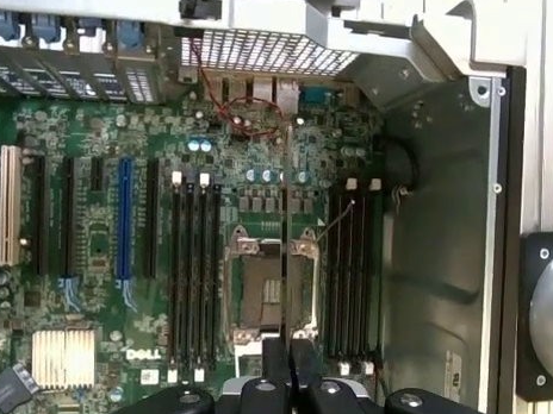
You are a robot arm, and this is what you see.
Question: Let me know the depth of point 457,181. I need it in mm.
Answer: Around 285 millimetres

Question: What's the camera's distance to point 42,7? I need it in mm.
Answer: Around 202 millimetres

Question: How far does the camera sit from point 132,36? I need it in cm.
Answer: Around 24.0 centimetres

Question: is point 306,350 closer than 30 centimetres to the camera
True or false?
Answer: True

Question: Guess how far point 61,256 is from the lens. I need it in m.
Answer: Around 0.342 metres

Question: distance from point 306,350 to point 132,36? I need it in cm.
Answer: Around 18.5 centimetres

